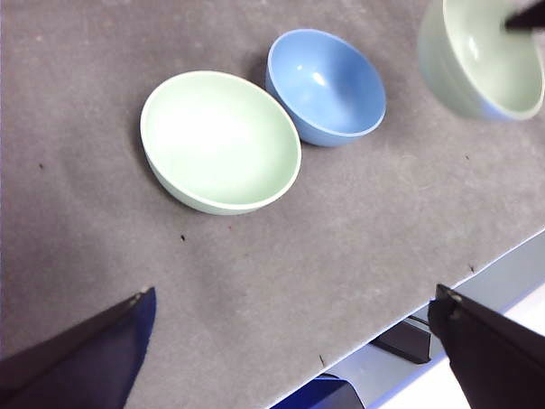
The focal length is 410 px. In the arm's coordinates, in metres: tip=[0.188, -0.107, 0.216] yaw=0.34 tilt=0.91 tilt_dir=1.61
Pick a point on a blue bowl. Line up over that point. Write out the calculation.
Blue bowl: at (327, 86)
Spot straight below the gripper: (195, 380)
Offset right in the picture ≈ 0.114 m
Offset up in the picture ≈ 0.326 m
Picture right, in the arm's axes = (cos(yaw), sin(yaw)) = (cos(0.34), sin(0.34)) = (0.943, 0.333)
Picture up, in the arm's axes = (-sin(yaw), cos(yaw)) = (-0.333, 0.943)
Move = offset right × picture right + offset up × picture up = 0.114 × (0.943, 0.333) + 0.326 × (-0.333, 0.943) = (-0.001, 0.345) m
New position = tip + move = (0.188, -0.107) + (-0.001, 0.345) = (0.187, 0.238) m
Distance to move = √((-0.001)² + 0.345²) = 0.345 m
Lined up before moving (within 0.02 m)? 0.345 ≥ 0.02, so no
